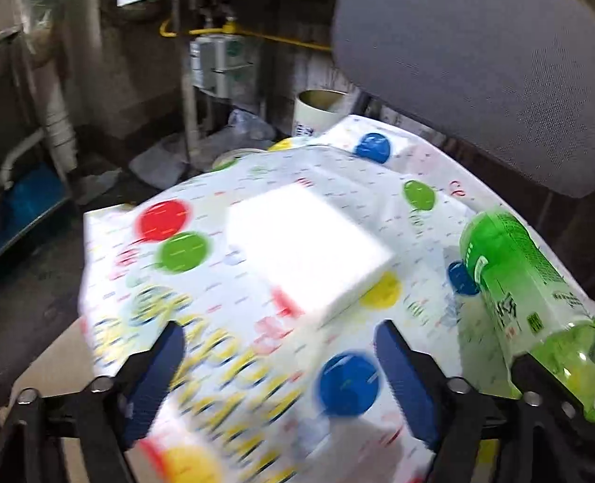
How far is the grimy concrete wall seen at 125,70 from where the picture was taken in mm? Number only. 773
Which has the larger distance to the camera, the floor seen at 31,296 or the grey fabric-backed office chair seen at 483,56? floor
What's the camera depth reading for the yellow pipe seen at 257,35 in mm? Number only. 718
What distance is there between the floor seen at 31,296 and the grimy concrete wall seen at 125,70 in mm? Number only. 846
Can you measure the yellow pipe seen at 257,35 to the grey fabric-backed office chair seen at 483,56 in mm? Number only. 728
